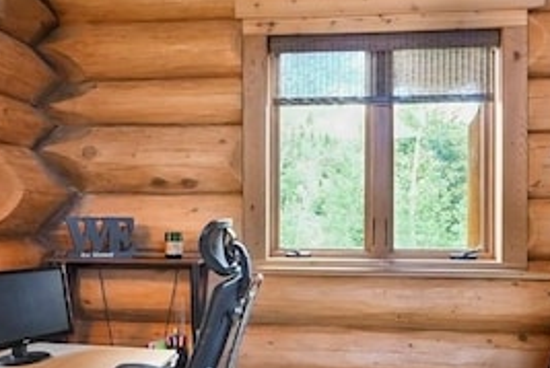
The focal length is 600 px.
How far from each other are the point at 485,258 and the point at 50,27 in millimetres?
2790

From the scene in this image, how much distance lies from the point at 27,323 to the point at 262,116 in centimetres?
164

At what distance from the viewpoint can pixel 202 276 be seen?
3.24 meters

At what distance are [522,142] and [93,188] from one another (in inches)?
93.7

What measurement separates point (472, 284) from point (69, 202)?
233 centimetres

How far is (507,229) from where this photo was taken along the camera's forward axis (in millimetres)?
3201

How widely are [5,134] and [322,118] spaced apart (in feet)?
5.61

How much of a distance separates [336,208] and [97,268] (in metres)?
1.41

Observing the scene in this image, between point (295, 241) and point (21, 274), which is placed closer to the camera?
point (21, 274)

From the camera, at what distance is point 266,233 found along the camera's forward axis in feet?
11.1

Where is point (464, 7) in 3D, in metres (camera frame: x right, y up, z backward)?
(0.99, 0.91, -3.28)

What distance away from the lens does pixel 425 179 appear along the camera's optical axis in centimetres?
343

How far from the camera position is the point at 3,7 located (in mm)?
3054

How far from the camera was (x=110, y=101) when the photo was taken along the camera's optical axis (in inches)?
138

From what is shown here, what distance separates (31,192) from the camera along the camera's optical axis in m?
3.20

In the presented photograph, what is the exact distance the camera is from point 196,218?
3428 mm

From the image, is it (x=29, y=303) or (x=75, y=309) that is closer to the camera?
(x=29, y=303)

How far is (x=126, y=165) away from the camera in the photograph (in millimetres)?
3473

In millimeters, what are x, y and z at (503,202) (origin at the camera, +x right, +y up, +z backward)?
(1205, -110, -3223)

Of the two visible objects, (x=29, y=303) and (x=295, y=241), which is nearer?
(x=29, y=303)

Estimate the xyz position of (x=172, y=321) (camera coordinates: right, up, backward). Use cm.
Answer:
(-59, -79, -337)
